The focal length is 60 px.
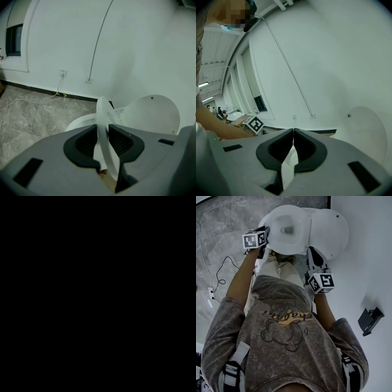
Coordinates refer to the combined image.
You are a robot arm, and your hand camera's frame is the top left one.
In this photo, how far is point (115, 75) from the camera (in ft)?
2.424

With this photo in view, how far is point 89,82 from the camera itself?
774 millimetres

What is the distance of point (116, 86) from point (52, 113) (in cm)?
100.4

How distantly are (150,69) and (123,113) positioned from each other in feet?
2.198

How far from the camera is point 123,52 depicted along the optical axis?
515 millimetres

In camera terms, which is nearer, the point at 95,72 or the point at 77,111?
the point at 95,72

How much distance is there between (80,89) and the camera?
0.832m

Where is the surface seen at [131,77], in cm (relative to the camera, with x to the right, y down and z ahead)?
(50.9, -30.8, 76.0)

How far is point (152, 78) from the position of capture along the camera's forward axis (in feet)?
1.645

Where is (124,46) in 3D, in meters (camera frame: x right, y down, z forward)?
(0.278, -0.569, 0.464)

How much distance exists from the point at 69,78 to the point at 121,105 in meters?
0.860

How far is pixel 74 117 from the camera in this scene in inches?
29.22

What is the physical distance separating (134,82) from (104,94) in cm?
52.6

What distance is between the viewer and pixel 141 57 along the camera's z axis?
555 mm

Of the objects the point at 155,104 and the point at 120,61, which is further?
the point at 120,61

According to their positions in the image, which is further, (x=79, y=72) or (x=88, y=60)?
(x=79, y=72)

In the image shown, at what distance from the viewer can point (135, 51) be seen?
1.628ft
